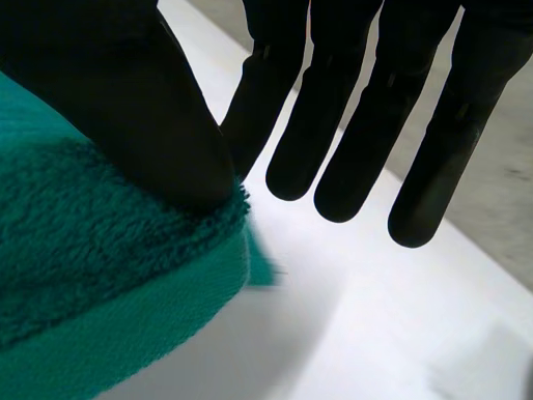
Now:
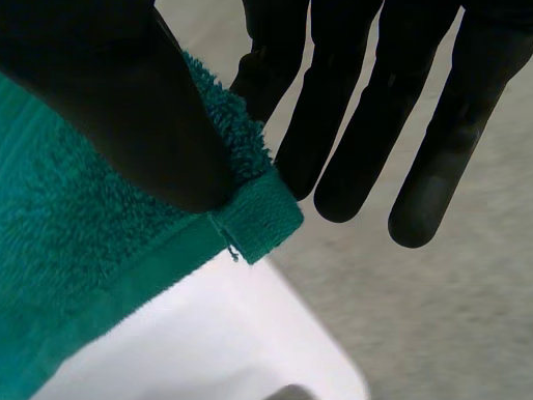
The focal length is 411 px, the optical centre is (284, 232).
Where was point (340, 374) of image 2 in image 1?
out of view
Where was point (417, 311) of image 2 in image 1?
out of view
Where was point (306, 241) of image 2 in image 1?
[480, 174]
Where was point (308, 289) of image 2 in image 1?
[488, 233]
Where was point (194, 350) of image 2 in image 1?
[438, 311]
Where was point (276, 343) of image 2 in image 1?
[492, 296]
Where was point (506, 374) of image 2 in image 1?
out of view
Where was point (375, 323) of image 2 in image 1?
out of view
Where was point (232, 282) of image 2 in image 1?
hidden
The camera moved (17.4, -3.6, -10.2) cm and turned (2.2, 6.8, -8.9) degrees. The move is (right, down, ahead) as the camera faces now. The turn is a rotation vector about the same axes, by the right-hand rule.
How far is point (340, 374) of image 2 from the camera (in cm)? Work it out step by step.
Same point in image 1: out of view, so can't triangulate
Depth by eye: about 65.7 cm
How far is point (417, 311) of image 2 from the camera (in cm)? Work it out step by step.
Same point in image 1: out of view, so can't triangulate
Depth by eye: about 64.4 cm
